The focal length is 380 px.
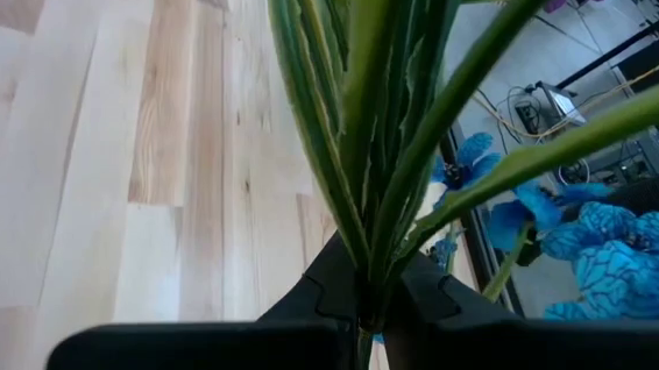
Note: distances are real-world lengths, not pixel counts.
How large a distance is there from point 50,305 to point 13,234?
55mm

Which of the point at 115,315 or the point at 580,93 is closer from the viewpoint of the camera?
the point at 115,315

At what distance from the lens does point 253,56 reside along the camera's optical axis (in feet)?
1.446

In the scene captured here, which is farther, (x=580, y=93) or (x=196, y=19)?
(x=580, y=93)

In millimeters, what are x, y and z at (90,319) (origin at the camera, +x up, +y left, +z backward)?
(-92, 163, -256)

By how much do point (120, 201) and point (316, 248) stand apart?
0.586 ft

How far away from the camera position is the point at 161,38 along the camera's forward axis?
383 millimetres

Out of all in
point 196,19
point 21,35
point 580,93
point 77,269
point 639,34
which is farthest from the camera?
point 580,93

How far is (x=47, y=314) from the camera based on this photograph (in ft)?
0.802

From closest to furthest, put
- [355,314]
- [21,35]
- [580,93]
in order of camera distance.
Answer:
1. [355,314]
2. [21,35]
3. [580,93]

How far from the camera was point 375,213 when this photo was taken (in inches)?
3.30

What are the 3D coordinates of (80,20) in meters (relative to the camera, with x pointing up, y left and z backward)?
(0.154, 0.232, -0.345)

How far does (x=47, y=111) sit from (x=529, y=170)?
1.150ft

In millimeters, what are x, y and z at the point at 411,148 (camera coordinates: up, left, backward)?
(7, -17, -77)

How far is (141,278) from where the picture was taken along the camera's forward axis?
28.2 centimetres

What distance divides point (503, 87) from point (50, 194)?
125.65 inches

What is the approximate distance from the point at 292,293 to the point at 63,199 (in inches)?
11.20

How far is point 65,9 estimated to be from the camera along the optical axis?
1.118 feet

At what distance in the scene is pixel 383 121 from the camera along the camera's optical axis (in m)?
0.080

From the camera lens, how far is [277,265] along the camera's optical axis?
0.346 metres

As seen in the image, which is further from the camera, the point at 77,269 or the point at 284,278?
the point at 284,278

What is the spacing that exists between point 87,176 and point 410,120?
11.69 inches

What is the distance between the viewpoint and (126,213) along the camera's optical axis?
29.6cm
